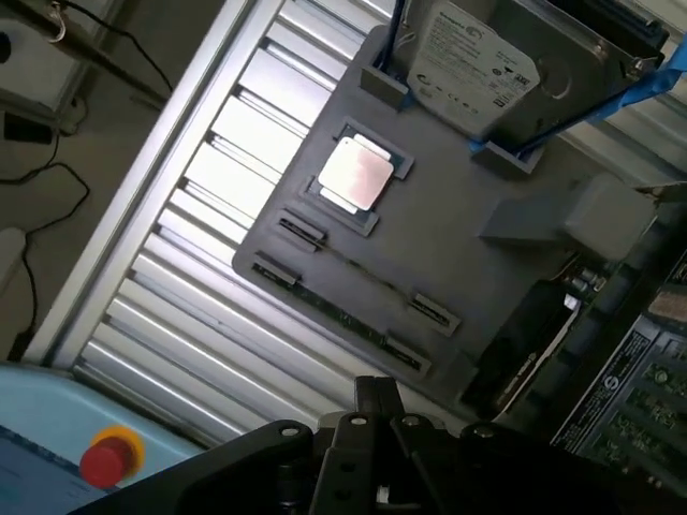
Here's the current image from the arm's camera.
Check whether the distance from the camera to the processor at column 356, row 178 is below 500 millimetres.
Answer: yes
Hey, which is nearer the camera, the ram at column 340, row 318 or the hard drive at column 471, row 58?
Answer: the hard drive
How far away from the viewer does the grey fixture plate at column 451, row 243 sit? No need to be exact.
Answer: 307 millimetres
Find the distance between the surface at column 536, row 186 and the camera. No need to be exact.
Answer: 303 millimetres
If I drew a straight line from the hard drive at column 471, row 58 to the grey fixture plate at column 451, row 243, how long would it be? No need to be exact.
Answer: 133 millimetres
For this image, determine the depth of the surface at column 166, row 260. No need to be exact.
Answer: 323 millimetres
